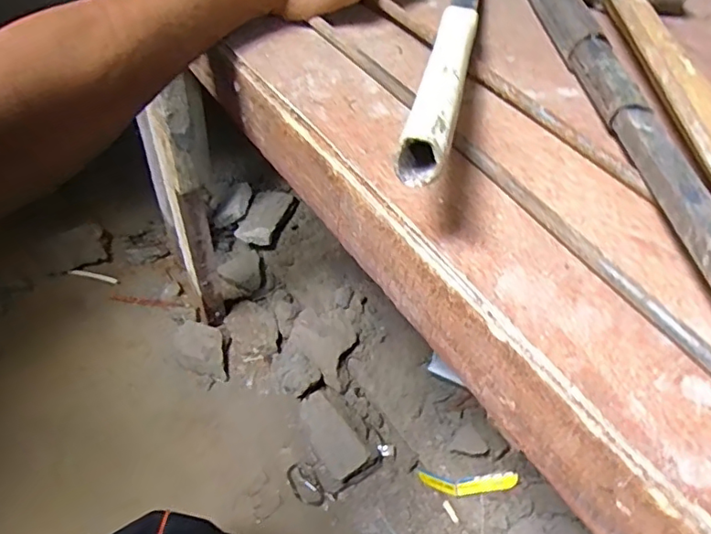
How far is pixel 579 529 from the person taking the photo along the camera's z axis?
2.469 ft

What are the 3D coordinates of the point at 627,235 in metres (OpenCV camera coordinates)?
(0.138, -0.016, 0.286)

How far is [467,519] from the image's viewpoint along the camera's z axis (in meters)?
0.803

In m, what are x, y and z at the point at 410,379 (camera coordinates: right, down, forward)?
(0.091, 0.185, 0.933)

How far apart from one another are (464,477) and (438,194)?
2.042ft

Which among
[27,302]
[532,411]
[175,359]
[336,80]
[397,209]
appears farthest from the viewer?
[27,302]

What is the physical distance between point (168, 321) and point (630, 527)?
0.945 m

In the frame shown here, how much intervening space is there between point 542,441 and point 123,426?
0.813 meters

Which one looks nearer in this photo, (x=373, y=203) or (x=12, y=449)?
(x=373, y=203)

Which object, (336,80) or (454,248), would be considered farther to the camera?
(336,80)

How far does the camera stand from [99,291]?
3.632ft

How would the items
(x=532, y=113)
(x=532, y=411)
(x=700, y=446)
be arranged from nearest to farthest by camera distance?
(x=700, y=446)
(x=532, y=411)
(x=532, y=113)

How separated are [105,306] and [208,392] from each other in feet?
0.968

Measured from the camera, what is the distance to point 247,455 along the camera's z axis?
883 millimetres

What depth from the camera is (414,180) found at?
0.808 feet

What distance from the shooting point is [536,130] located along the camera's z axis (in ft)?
1.112

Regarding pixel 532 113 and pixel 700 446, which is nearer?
pixel 700 446

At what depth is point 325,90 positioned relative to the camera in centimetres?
37.2

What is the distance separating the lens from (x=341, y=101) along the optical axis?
1.183 ft

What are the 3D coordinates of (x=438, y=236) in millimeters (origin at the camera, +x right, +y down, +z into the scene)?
(42, -15, 285)

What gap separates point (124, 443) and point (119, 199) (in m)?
0.535

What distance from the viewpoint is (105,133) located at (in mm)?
363

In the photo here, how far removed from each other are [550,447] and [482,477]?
59.8 cm
